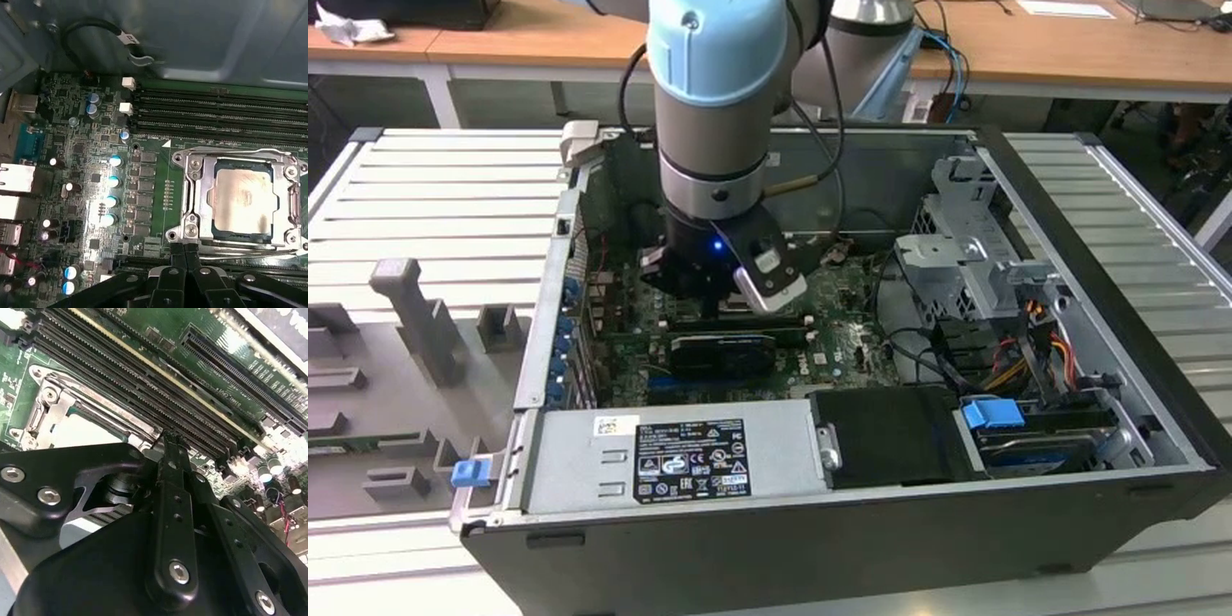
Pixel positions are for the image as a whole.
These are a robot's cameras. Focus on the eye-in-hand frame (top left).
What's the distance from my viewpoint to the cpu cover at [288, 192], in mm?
Roughly 174 mm.
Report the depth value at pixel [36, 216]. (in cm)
It's about 18.2 cm away.
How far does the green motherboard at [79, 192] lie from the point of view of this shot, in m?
0.186 m, roughly.
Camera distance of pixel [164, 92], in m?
It's roughly 0.198 m from the lens.
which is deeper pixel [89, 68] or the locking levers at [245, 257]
That's pixel [89, 68].
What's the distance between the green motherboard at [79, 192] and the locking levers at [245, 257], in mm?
Estimated: 126 mm.
